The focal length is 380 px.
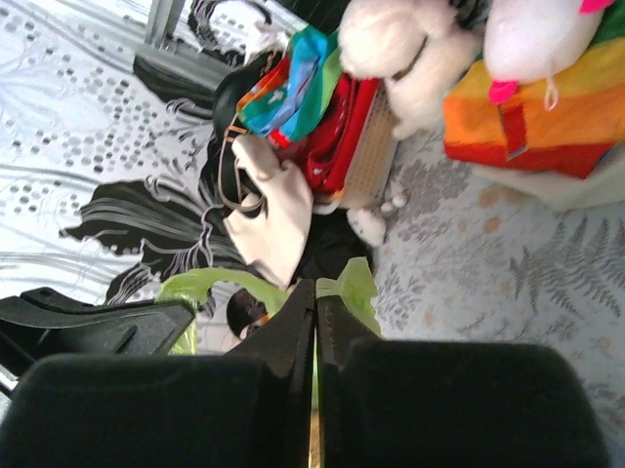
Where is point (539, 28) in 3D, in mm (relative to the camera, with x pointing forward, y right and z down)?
(351, 212, -198)

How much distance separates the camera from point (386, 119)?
598 millimetres

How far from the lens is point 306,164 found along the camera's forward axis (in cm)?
61.6

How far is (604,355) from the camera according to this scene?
33.0 cm

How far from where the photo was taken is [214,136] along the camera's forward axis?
85.4cm

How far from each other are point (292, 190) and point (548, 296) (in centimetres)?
38.0

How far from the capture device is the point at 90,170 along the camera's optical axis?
717mm

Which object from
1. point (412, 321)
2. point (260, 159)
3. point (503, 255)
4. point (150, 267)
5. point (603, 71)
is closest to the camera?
point (603, 71)

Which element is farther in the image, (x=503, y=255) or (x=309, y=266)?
(x=309, y=266)

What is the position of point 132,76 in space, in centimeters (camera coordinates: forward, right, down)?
(76.5, -37.0, -33.3)

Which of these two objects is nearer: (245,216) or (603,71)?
(603,71)

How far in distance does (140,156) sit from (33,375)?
82.2 centimetres

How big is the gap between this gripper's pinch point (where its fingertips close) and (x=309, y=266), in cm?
53.3

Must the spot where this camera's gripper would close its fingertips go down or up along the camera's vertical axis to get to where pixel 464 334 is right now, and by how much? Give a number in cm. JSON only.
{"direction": "down", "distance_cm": 9.7}

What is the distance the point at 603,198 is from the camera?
0.35 metres

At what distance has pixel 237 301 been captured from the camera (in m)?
0.82

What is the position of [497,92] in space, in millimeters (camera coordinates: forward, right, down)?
(421, 206, -165)

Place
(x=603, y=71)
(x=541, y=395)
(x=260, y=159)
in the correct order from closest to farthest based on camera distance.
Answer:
(x=541, y=395) → (x=603, y=71) → (x=260, y=159)

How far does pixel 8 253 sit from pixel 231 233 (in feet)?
1.28

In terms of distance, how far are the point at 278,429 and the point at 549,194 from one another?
40.1 cm

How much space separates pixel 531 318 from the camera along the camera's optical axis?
392 millimetres

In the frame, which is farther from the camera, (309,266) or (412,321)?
(309,266)

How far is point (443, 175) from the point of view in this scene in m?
0.55

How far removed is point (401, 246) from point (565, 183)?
26.7 cm

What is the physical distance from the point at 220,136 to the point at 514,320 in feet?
1.96

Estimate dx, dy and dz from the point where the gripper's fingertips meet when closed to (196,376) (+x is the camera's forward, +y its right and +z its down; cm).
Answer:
(-11.6, -1.0, -0.6)

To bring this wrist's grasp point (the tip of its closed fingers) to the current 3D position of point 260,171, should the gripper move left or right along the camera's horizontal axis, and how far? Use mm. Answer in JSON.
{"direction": "left", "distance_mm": 87}
